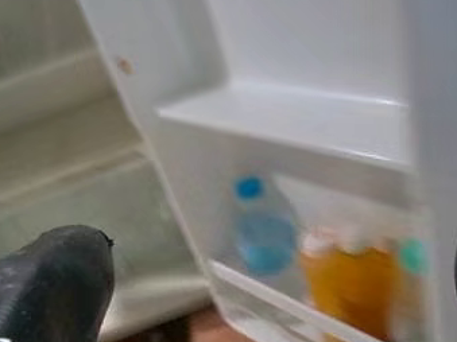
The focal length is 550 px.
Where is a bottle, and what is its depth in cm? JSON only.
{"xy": [266, 244], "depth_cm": 64.4}
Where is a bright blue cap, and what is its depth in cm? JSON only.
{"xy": [248, 187], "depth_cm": 61.2}
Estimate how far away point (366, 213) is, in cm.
53.4
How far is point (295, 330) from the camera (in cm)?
67.0
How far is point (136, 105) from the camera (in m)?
0.557
